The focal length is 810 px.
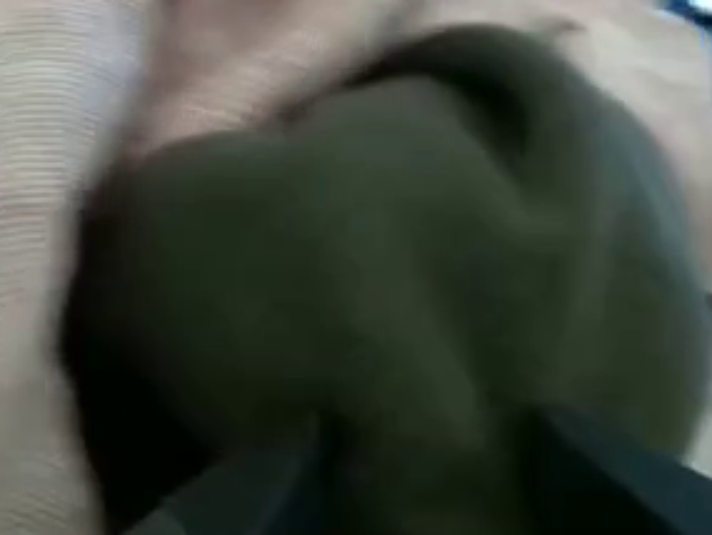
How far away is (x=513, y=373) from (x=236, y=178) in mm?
48

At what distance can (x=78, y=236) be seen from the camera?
118 mm

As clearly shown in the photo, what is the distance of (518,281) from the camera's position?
0.113m

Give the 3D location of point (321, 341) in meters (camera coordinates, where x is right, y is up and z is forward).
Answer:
(-0.005, -0.010, 0.105)

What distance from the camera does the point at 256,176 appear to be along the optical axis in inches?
4.62

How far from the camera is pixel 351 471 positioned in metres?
0.098

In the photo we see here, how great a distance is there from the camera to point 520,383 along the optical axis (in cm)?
10.8

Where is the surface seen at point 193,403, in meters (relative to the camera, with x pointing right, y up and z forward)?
(-0.022, -0.019, 0.110)

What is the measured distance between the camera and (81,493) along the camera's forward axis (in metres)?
0.109

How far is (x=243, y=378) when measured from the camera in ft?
0.352

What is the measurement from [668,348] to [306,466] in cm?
5.8

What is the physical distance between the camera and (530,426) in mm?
100

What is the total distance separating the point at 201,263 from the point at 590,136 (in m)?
0.063

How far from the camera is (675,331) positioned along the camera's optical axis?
116mm

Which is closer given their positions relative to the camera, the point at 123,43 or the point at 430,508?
the point at 430,508

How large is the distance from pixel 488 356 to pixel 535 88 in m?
0.049

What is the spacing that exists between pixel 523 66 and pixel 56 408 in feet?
0.301

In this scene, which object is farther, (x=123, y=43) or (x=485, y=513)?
(x=123, y=43)

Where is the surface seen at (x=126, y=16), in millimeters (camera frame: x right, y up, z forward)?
(-37, 40, 131)
